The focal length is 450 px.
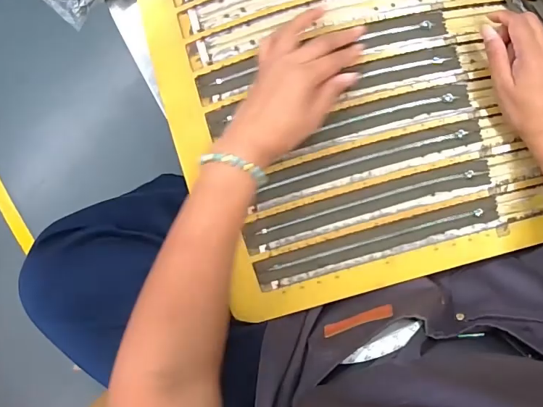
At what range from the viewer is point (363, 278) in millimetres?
445

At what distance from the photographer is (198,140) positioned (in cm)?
45.1

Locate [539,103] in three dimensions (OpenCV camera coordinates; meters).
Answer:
(0.244, -0.108, 0.362)

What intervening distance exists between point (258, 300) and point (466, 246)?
224 millimetres

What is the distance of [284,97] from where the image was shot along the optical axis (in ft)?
1.28

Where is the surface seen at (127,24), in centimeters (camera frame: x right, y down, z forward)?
(-17.1, -21.4, 47.3)

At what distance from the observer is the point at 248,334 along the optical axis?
0.45m

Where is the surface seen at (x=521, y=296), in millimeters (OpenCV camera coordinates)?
(253, 87, 396)

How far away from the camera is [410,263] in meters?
0.44

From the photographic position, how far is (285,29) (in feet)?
1.34

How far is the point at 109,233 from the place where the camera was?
0.42 m

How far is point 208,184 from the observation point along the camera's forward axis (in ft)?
1.21

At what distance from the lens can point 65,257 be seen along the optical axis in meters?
0.41
